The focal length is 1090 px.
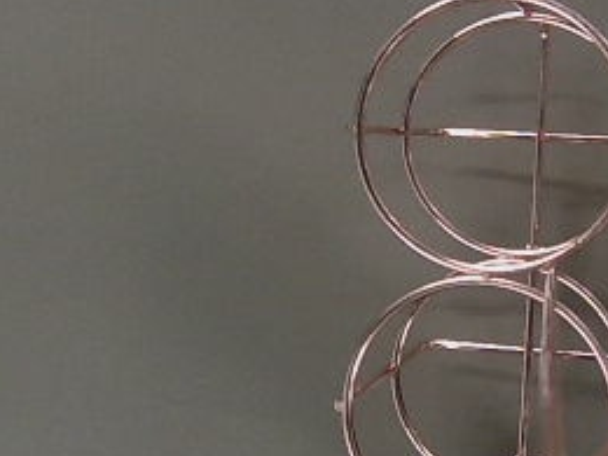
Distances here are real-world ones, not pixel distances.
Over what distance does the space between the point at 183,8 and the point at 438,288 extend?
0.164 metres

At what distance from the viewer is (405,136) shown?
0.460 m

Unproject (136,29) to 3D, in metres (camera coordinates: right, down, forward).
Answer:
(-0.072, -0.086, 0.484)

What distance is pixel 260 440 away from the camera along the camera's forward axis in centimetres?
47.9

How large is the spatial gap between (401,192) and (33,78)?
0.555ft

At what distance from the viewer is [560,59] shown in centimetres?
44.7

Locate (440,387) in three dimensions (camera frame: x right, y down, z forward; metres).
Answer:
(0.058, 0.068, 0.462)

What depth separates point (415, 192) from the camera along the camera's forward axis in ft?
1.511

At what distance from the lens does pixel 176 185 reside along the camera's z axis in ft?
1.585

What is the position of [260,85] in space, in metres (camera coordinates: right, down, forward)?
(-0.018, -0.062, 0.474)

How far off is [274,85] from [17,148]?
0.118 meters

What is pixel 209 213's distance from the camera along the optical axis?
481mm

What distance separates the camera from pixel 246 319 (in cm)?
47.9

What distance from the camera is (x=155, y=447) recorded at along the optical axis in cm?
48.9

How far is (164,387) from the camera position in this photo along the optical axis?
487mm

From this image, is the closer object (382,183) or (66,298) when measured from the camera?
(382,183)

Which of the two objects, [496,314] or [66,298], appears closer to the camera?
[496,314]

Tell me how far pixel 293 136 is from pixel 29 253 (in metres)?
0.128

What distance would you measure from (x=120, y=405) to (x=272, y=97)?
0.151 metres

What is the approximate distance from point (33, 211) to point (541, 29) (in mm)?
235
